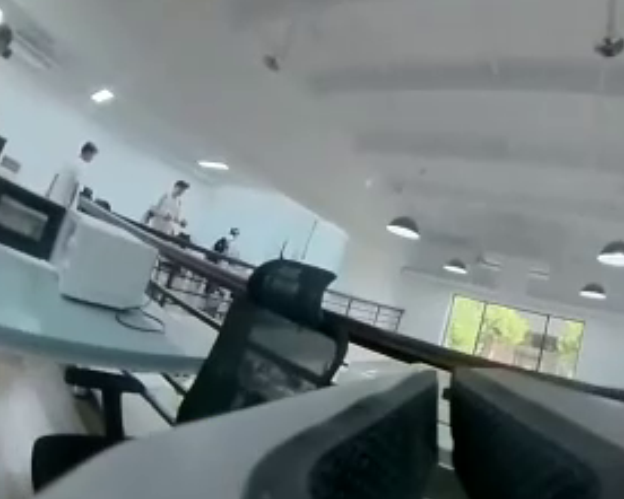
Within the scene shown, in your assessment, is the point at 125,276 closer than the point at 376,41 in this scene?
Yes

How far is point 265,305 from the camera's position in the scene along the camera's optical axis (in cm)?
110.9

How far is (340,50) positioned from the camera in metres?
3.584

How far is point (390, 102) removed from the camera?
4.105 meters

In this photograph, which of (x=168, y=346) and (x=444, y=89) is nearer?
(x=168, y=346)

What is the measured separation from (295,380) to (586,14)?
316.3 cm

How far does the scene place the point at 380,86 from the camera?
3899 millimetres

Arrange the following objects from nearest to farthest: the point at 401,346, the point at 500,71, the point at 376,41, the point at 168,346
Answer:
the point at 401,346
the point at 168,346
the point at 500,71
the point at 376,41

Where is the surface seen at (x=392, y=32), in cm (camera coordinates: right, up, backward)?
(67.9, 218.6, -297.9)

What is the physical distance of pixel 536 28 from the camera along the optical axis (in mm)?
2089

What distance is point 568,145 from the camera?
310.6 cm

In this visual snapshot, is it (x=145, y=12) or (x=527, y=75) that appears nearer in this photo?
(x=527, y=75)

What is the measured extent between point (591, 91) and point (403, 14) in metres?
2.036

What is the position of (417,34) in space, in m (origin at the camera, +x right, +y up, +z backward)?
(0.911, 2.130, -2.866)

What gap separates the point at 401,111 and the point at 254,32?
2105 mm

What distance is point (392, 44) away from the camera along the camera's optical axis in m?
3.141

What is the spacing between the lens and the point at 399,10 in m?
2.669

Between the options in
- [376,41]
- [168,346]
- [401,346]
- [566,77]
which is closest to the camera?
[401,346]

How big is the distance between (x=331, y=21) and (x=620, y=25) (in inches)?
111.16

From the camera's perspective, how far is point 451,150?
444.1cm

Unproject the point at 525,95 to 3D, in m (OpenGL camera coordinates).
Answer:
(2.125, 1.612, -2.811)

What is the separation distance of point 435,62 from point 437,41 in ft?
0.995

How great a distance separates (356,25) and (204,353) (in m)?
3.329
